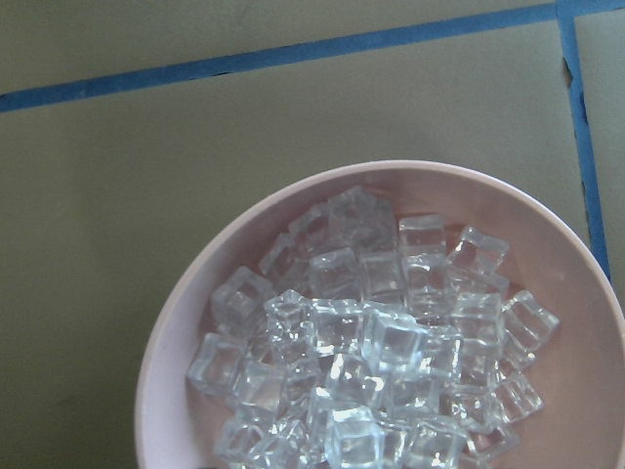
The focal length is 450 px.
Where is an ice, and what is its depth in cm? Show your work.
Pixel: (213, 370)
Opposite edges: (206, 394), (225, 336)
Size in pixels = √((225 - 206)² + (394 - 336)²) = 61 px
Physical size ≈ 2.9 cm
Depth = focal length · physical size / size in pixels = 450 · 2.9 / 61 = 21.4 cm
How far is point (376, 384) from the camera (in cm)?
21.6
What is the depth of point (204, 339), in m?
0.222
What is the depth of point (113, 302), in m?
0.261
